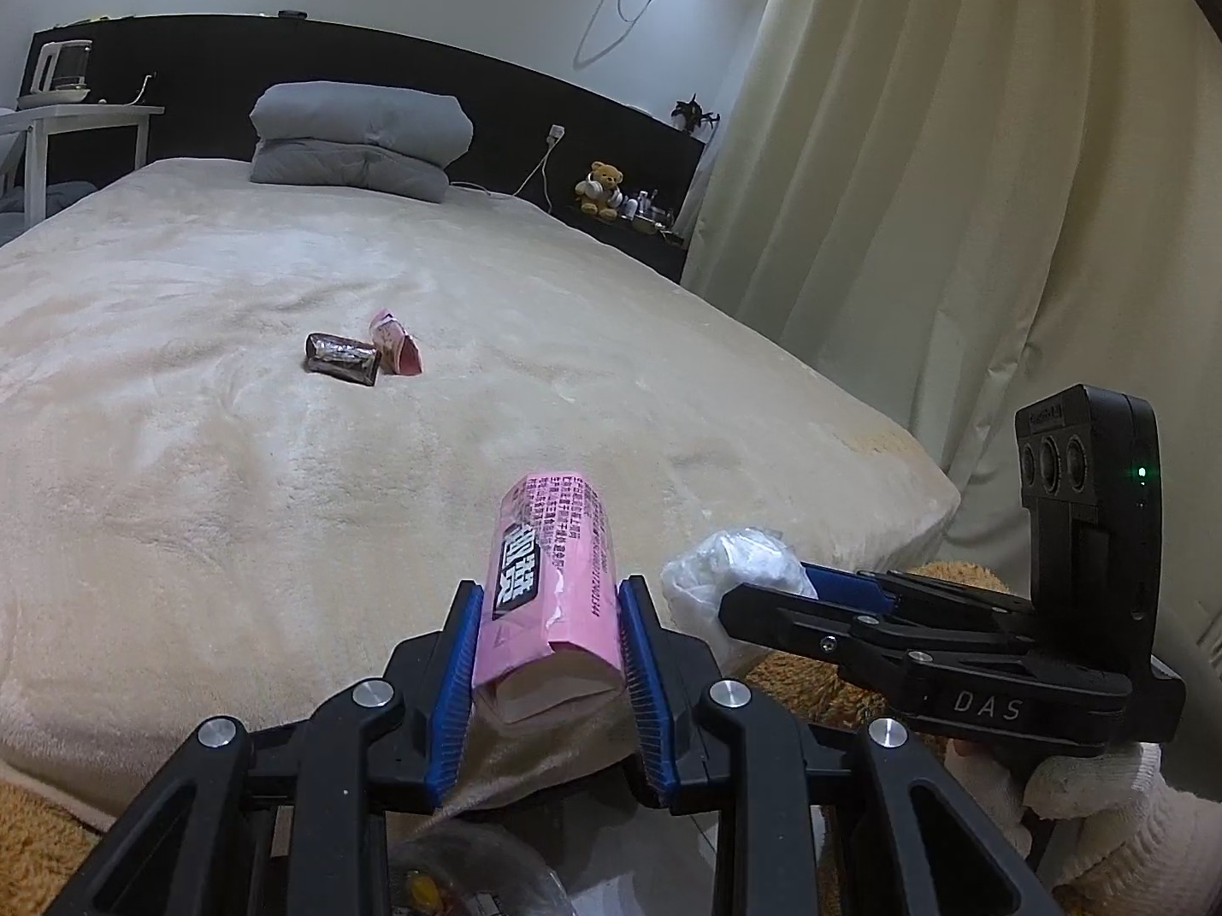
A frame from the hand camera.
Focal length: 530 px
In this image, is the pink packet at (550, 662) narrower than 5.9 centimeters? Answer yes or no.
yes

